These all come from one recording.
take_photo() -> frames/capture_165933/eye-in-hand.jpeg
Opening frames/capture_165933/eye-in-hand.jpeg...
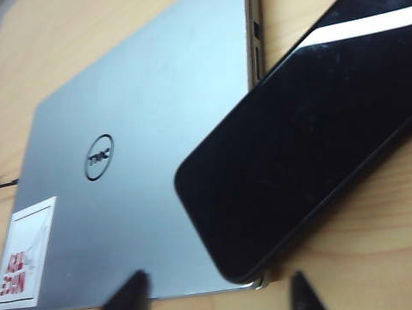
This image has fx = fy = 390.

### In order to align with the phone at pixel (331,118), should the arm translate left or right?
right

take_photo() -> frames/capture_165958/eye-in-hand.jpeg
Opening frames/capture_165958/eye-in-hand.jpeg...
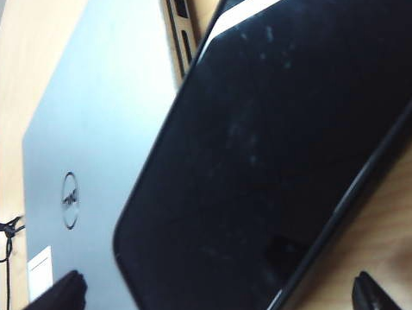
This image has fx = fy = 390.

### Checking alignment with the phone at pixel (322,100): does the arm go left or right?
right

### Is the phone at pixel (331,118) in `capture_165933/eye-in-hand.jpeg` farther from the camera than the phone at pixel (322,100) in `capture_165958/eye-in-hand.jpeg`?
yes

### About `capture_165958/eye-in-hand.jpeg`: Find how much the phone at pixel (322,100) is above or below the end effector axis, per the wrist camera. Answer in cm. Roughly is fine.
up by 3 cm

